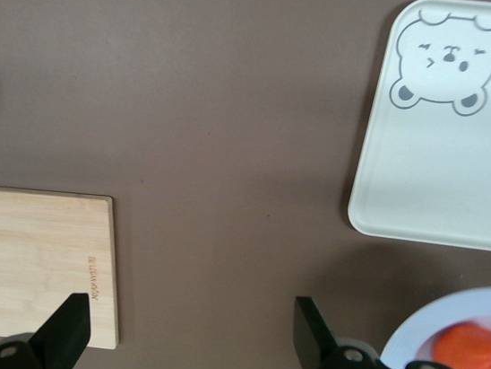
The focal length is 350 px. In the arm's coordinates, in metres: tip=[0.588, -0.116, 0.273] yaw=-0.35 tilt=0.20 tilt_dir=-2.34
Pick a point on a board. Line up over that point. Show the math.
Board: pixel (23, 266)
Spot straight below the gripper: (224, 173)
Error right in the image: about -0.284 m
Error up in the image: about -0.132 m
Image right, in the arm's axes = (cos(yaw), sin(yaw)) = (cos(-0.35), sin(-0.35)) = (0.939, -0.343)
Image up, in the arm's axes = (-sin(yaw), cos(yaw)) = (0.343, 0.939)
Move = error right * image right + error up * image up = -0.284 * (0.939, -0.343) + (-0.132) * (0.343, 0.939) = (-0.312, -0.027) m
Target = tip + move = (0.588, -0.116) + (-0.312, -0.027) = (0.276, -0.143) m
Distance to move = sqrt((-0.312)^2 + (-0.027)^2) = 0.313 m
Lined up before the move (within 0.02 m)? 0.313 >= 0.02, so no
